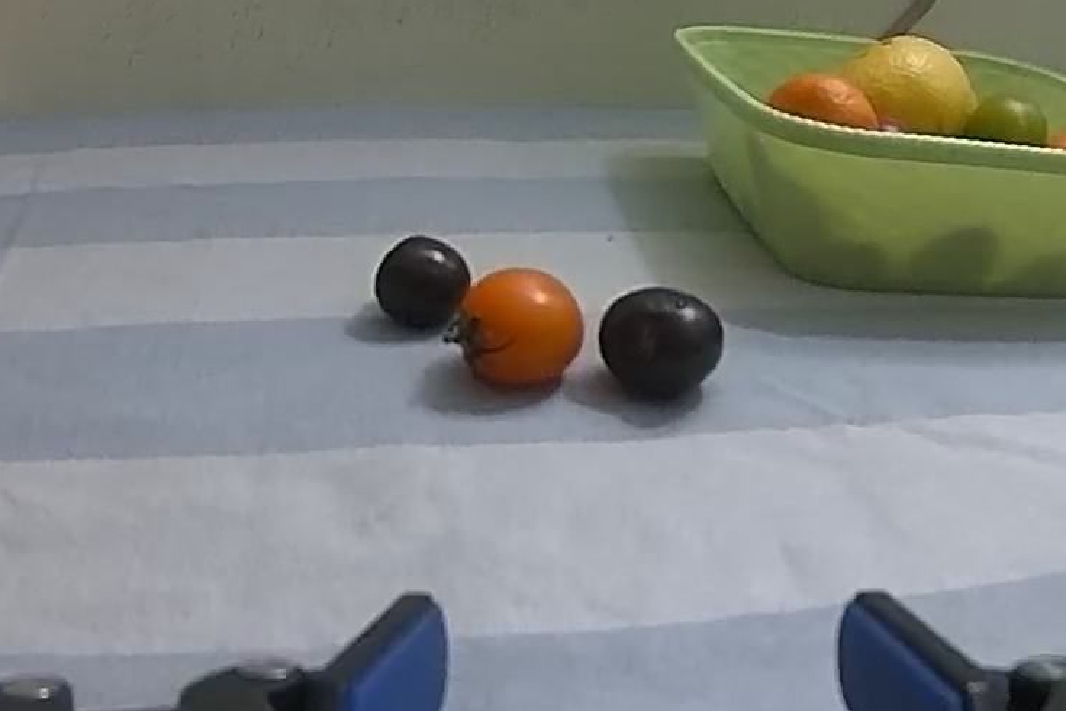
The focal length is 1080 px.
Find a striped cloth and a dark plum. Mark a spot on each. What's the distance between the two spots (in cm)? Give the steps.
Striped cloth: at (55, 530), depth ≈ 19.1 cm
Dark plum: at (421, 280), depth ≈ 27.2 cm
Offset across the image ≈ 8.1 cm
Depth offset = 27.2 − 19.1 = 8.1 cm
Distance = √(offset across the image² + depth offset²) = √(8.1² + 8.1²) = 11.5 cm
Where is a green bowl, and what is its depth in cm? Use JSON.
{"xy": [940, 225], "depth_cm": 31.5}
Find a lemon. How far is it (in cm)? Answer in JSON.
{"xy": [911, 80], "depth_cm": 35.7}
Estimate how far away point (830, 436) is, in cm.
25.3
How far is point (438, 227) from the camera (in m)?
0.347
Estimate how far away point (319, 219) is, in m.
0.343
